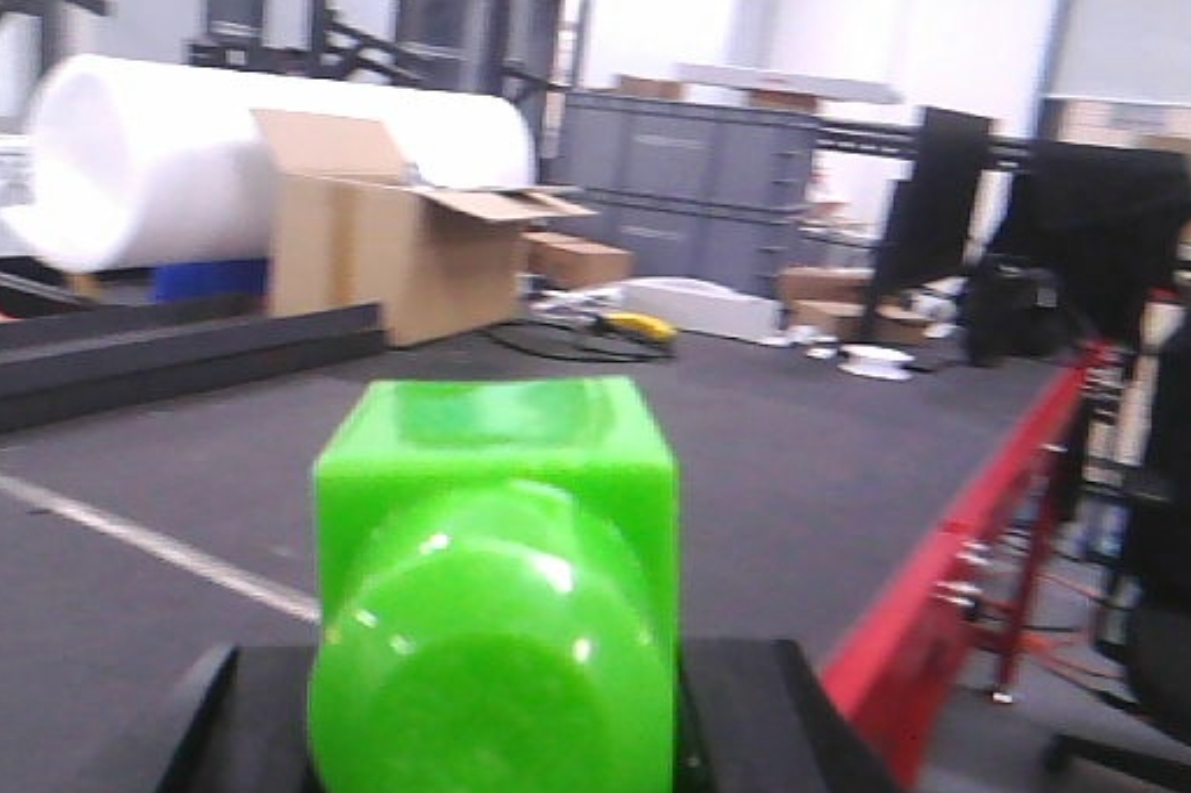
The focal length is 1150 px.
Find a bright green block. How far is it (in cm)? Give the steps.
Position in the image: (491, 703)
Edge pixels: (312, 689), (673, 689)
Span in pixels = 673 - 312 = 361 px
Actual span ≈ 2.9 cm
Depth = focal length × actual span / span in pixels = 1150 × 2.9 / 361 = 9.2 cm
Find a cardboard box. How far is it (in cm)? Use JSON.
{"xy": [433, 254], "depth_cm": 180.2}
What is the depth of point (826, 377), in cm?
200.2
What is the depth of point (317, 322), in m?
1.63
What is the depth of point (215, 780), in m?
0.10
